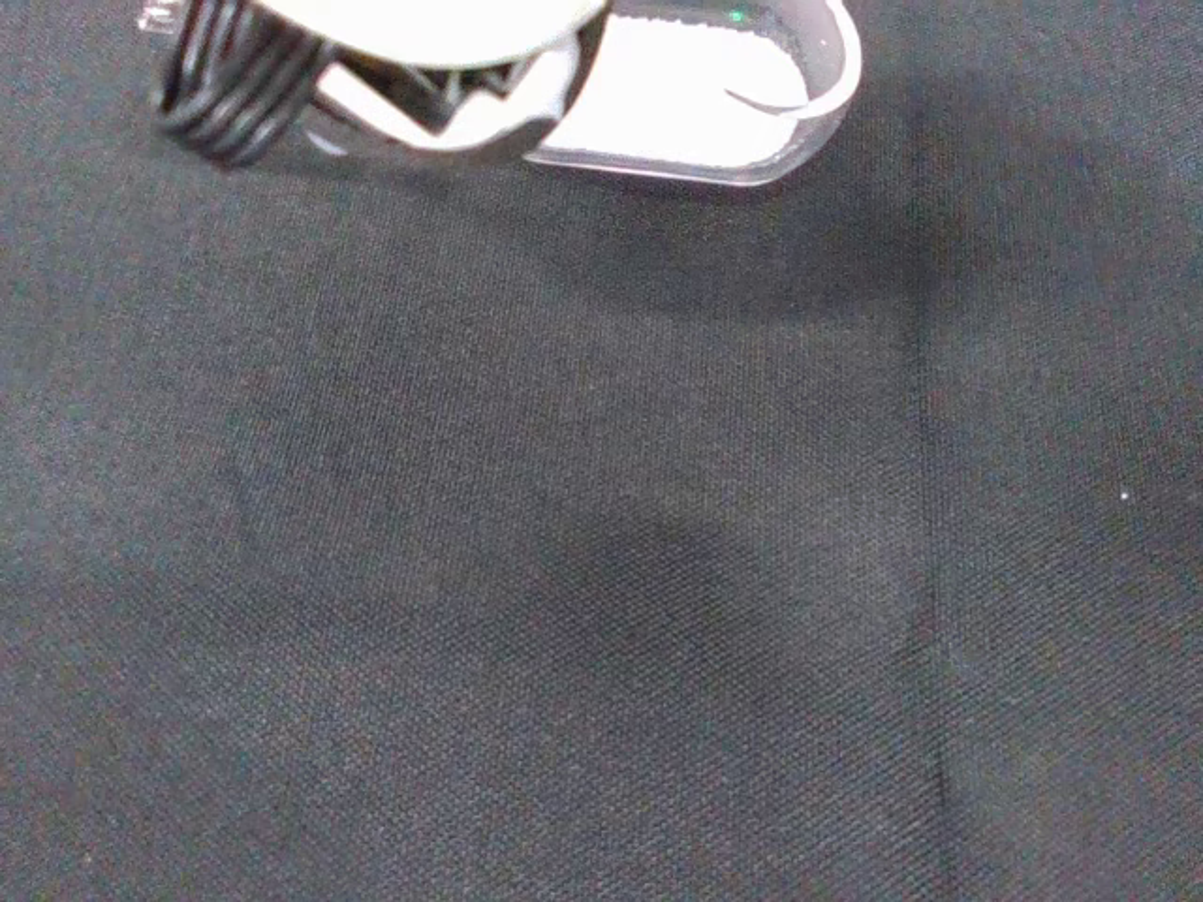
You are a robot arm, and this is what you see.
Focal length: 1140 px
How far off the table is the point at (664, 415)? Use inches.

It's 0.0 inches up.

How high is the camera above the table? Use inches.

It's 5.3 inches up.

